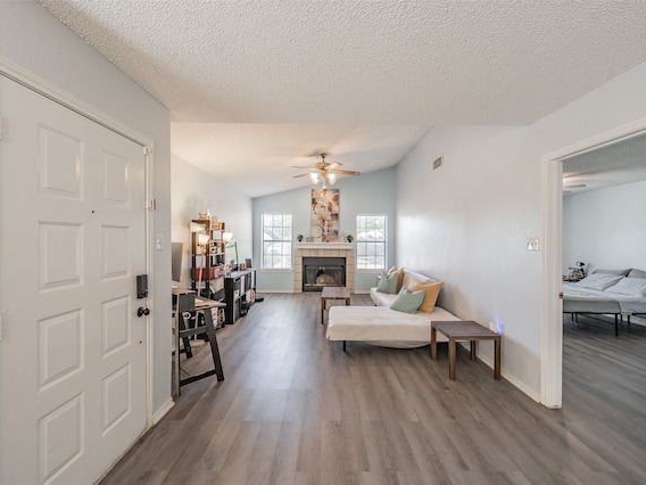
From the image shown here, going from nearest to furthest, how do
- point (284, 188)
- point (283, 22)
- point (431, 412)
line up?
point (283, 22) < point (431, 412) < point (284, 188)

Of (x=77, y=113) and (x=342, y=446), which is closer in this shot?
(x=77, y=113)

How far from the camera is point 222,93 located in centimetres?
218

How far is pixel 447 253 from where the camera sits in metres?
4.58

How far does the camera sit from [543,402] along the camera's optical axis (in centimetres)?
256

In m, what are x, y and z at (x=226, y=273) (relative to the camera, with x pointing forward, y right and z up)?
(5.38, -1.68, -0.55)

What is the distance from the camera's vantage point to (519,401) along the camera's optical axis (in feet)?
8.65

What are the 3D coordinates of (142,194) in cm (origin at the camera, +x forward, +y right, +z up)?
(216, -127, 34)

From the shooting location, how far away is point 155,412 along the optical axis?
232cm

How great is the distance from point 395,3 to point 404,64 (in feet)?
1.57

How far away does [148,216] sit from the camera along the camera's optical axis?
7.22ft

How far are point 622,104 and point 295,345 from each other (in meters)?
3.81

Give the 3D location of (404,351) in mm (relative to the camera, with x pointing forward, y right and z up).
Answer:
(3840, 1024, -1364)

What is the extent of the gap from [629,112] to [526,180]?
959mm

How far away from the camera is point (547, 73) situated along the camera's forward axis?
1912 mm

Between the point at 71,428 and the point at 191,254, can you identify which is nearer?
the point at 71,428

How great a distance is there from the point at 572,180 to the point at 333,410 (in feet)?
18.4

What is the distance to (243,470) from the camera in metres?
1.85

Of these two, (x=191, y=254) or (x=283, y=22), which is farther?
(x=191, y=254)

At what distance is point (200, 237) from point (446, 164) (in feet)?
12.5

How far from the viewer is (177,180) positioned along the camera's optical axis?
4192 millimetres

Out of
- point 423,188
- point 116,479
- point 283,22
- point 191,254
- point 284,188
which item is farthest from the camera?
point 284,188

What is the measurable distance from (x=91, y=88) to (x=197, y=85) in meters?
0.61
